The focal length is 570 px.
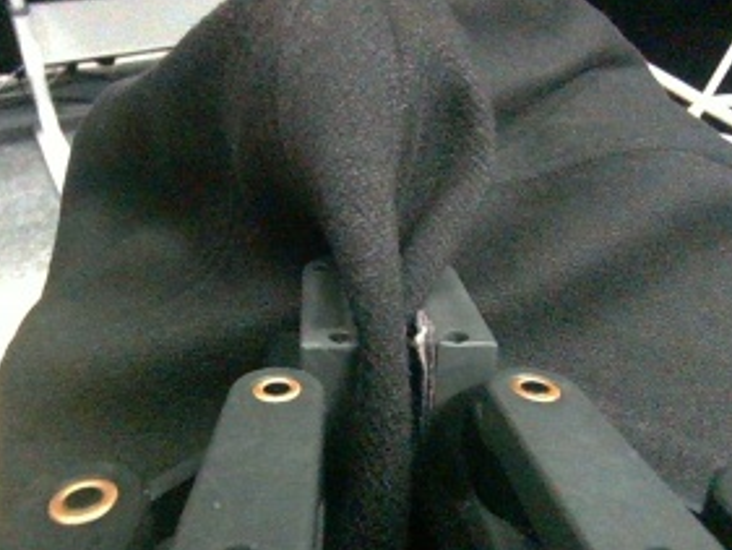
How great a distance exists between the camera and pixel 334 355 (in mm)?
81

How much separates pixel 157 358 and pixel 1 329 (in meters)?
0.34

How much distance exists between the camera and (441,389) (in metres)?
0.08

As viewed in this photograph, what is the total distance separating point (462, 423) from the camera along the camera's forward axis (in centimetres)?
8.2

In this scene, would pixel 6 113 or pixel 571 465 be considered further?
pixel 6 113

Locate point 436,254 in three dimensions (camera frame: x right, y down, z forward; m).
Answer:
(0.012, -0.003, 0.096)

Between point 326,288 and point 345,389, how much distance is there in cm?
2.1

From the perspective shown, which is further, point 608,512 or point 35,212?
point 35,212

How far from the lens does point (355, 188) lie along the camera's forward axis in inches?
3.46

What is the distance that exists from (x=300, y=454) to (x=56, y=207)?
1.54 m

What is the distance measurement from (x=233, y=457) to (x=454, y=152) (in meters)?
0.07

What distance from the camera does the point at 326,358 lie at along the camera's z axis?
0.267 ft

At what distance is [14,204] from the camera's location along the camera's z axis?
1.36m

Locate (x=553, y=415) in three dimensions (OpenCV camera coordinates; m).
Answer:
(0.023, 0.017, 0.071)

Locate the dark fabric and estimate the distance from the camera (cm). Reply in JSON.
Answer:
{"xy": [381, 230], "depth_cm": 8.6}

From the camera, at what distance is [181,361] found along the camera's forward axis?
0.11 meters

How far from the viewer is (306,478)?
0.06 meters
